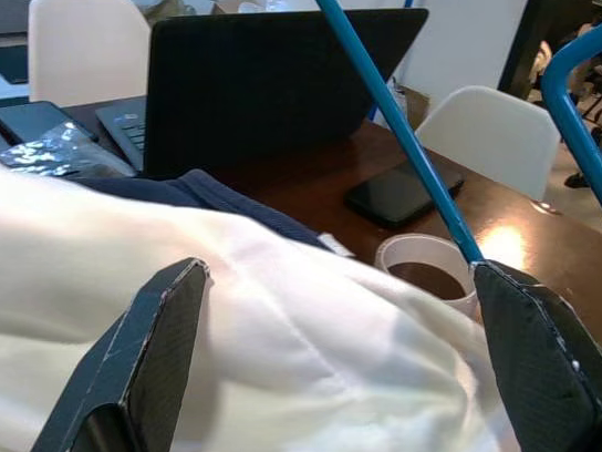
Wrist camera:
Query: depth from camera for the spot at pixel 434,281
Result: 38.0 cm
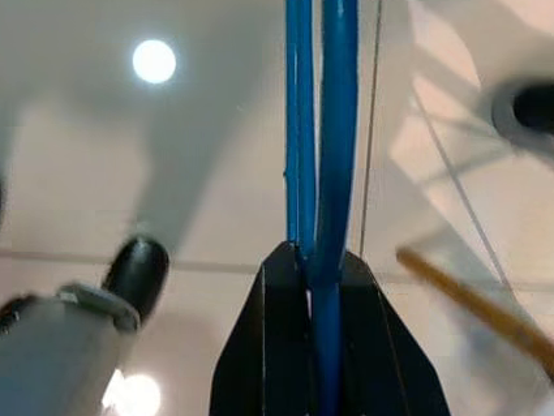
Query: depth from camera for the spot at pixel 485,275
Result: 67.6 cm
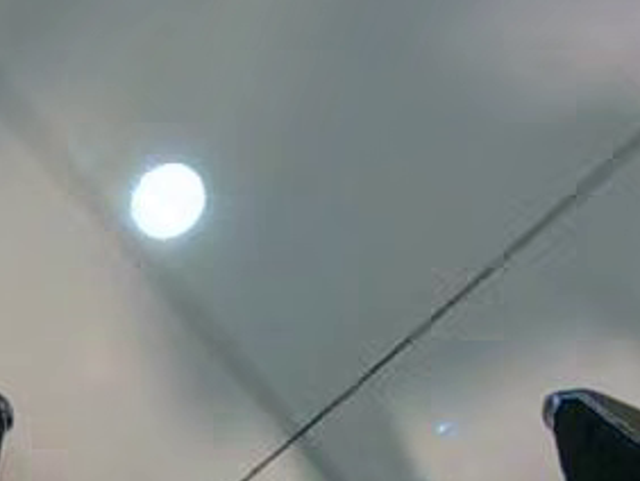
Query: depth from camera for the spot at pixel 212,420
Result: 67.7 cm
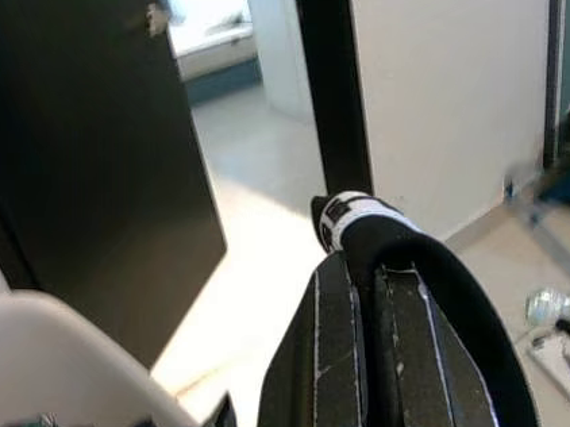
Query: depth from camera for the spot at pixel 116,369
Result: 54.4 cm
